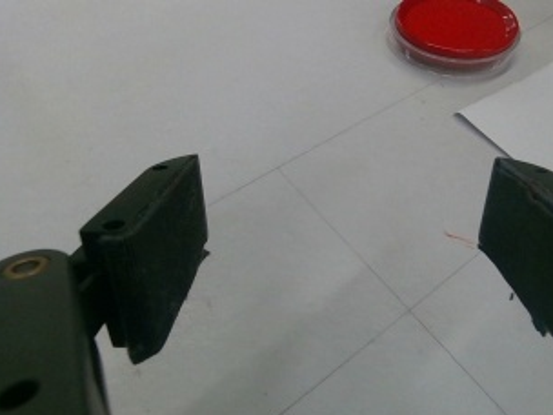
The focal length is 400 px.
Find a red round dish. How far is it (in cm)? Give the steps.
Location: (459, 30)
Endpoints: (395, 30), (519, 30)
Span in pixels = 519 - 395 = 124 px
True span ~ 7.6 cm
Depth = focal length * true span / span in pixels = 400 * 7.6 / 124 = 24.5 cm
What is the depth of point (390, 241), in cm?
17.3
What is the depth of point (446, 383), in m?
0.14
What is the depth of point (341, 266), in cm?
16.6
